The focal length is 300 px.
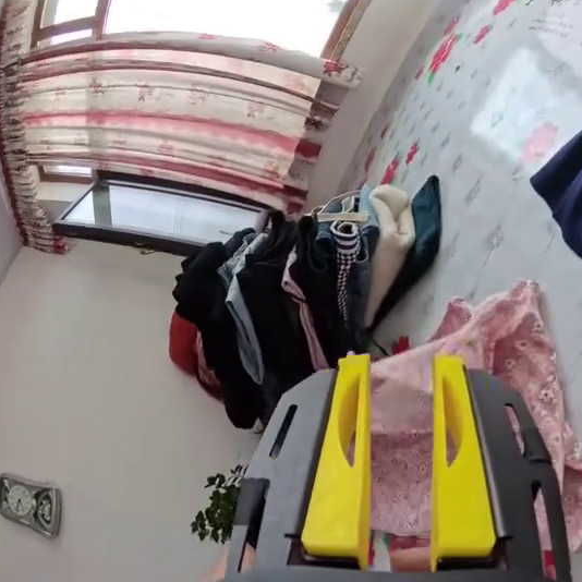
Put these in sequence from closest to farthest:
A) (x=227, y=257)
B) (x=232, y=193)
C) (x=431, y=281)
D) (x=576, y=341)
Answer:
(x=576, y=341), (x=431, y=281), (x=227, y=257), (x=232, y=193)

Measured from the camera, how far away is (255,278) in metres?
0.637

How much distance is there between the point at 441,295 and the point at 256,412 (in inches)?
27.91

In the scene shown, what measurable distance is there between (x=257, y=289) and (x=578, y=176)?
56.9 cm

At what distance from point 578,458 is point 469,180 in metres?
0.519

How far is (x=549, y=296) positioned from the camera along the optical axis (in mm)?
258

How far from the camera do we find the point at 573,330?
0.698ft

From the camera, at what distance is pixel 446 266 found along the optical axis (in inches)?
20.02

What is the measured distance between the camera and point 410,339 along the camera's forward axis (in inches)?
22.31

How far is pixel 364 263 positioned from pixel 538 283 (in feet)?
1.189

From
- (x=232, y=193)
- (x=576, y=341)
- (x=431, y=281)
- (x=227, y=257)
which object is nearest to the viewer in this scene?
(x=576, y=341)

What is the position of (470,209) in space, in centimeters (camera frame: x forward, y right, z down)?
(48.2, 30.6, -16.1)

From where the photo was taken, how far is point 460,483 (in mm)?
53

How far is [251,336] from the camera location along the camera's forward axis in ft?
2.252

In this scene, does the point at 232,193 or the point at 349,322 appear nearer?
the point at 349,322

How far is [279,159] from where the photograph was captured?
170.8 cm

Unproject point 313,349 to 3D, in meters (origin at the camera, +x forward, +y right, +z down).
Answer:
(0.750, 0.053, 0.143)

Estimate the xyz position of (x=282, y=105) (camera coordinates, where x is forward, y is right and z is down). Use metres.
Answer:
(1.450, -0.093, -0.931)

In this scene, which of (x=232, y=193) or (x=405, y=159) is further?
(x=232, y=193)

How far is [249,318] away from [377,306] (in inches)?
11.77

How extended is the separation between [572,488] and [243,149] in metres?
1.890

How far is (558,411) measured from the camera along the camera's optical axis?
18.9 centimetres

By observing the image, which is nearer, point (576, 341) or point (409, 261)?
point (576, 341)
